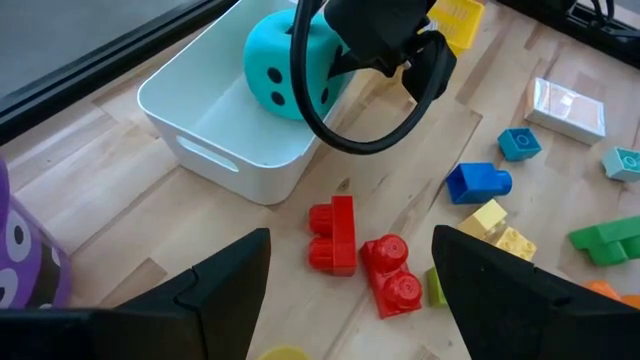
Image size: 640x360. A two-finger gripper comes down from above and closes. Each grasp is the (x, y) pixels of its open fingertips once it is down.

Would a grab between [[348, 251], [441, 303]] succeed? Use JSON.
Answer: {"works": false, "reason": "blocked"}

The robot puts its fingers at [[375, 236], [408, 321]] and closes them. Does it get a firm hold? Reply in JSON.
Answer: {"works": true}

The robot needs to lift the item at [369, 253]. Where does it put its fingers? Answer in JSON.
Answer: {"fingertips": [[359, 283], [416, 270]]}

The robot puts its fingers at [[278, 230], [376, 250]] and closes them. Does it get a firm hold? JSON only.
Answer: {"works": false, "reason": "blocked"}

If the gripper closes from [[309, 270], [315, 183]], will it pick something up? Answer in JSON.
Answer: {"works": false, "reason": "blocked"}

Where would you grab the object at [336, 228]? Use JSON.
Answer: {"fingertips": [[295, 240], [360, 240]]}

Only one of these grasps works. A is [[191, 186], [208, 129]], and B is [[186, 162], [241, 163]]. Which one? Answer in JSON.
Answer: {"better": "A", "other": "slips"}

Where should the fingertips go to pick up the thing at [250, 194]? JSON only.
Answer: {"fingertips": [[221, 199], [243, 147]]}

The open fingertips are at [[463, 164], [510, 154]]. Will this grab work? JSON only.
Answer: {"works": false, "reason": "finger_hits_object"}

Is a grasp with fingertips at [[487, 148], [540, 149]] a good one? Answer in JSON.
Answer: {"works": true}

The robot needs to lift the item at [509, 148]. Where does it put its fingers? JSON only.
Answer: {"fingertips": [[484, 125], [541, 176]]}

